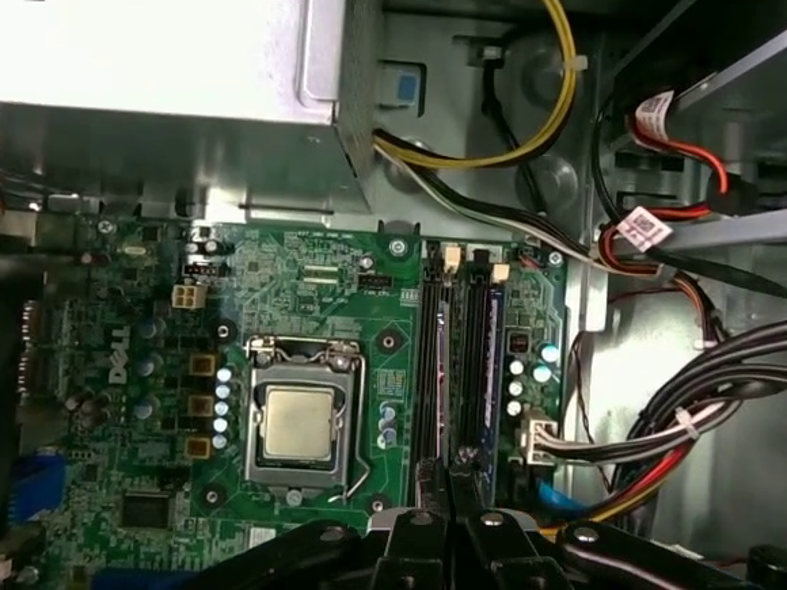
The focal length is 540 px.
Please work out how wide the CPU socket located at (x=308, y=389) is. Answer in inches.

1.9

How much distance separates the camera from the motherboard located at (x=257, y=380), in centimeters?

23.8

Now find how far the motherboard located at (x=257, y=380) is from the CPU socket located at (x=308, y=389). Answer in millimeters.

23

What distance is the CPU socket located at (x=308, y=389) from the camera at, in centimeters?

23.9

